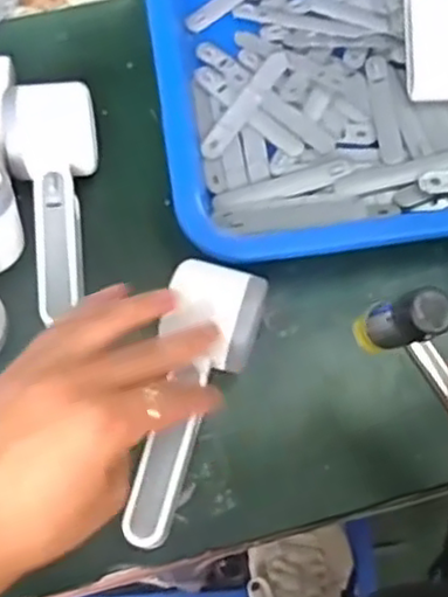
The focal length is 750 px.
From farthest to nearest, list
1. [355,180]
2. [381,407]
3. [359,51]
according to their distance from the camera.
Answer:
1. [359,51]
2. [355,180]
3. [381,407]

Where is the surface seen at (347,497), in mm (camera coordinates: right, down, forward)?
(74, 119, 439)

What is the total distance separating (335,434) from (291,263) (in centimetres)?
11.8

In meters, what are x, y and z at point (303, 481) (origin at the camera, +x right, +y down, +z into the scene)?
(0.047, 0.110, 0.442)

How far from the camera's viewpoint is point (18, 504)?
312mm

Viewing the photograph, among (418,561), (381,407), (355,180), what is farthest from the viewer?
(418,561)

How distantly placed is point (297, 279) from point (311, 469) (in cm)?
12.6

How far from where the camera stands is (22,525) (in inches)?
12.29

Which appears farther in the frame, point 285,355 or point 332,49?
point 332,49

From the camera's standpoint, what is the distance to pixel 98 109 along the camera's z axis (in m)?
0.54

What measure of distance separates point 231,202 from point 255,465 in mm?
176

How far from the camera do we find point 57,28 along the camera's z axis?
568 mm

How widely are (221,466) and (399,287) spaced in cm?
16.5

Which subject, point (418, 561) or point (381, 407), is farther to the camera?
point (418, 561)

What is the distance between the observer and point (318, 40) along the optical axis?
56.0 cm

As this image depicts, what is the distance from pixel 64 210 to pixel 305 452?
207mm

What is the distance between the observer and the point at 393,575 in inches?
34.19

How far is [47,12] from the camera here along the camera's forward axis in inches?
22.70

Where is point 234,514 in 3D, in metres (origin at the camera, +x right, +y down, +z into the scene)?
(0.006, 0.127, 0.429)

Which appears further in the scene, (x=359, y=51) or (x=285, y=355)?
(x=359, y=51)

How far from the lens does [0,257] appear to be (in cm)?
46.2

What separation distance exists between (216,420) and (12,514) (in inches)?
6.61

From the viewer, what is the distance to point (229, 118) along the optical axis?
1.731ft
